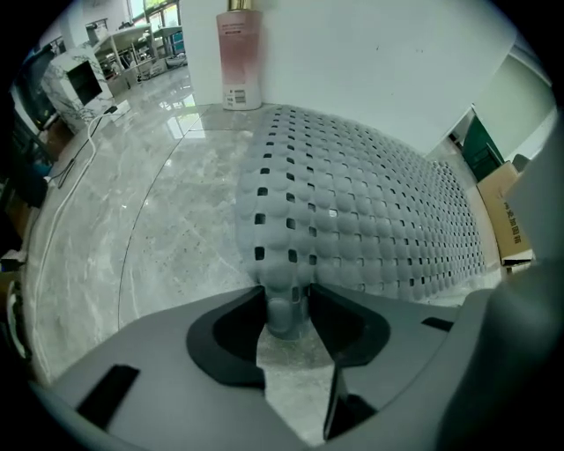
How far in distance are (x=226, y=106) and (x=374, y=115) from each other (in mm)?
336

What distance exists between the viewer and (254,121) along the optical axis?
0.22 metres

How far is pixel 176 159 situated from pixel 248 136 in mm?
128

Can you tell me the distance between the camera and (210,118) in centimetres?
22.4

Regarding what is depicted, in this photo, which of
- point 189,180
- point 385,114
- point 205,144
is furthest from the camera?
point 385,114

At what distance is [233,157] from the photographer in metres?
0.18

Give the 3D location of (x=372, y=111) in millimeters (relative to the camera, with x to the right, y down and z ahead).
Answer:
(206, -263, 223)

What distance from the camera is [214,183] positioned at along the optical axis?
0.532 ft

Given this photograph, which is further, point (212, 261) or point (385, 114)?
point (385, 114)

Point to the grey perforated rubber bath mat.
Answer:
(370, 203)

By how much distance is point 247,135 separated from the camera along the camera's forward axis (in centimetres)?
20.5

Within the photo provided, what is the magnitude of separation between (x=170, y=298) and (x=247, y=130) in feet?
0.91

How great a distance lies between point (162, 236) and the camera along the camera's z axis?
129 millimetres

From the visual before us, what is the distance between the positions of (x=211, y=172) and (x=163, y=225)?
9.6 centimetres

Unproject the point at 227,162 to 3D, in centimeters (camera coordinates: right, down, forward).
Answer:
(-8.3, -9.0, 17.8)

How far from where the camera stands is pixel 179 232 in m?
0.13

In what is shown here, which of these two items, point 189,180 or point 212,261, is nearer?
point 212,261

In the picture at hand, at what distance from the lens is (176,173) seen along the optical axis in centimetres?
16.3
